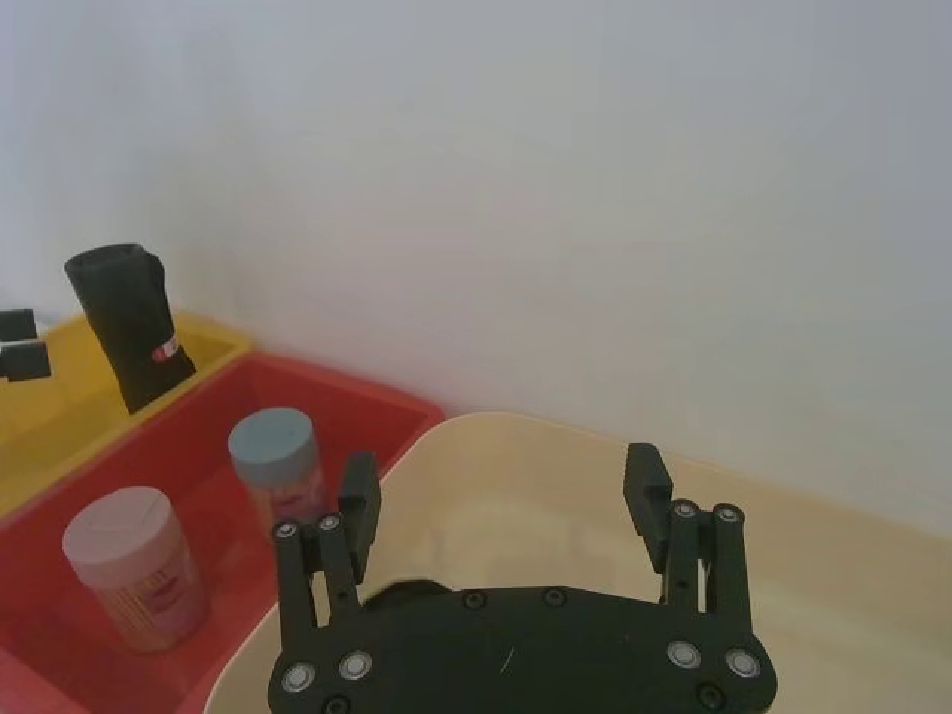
From where this photo was taken, how far away is the pink-lidded jar at (127, 551)? [m] 0.279
What would a ruler say the pink-lidded jar at (127, 551) is, lengthwise? [m] 0.090
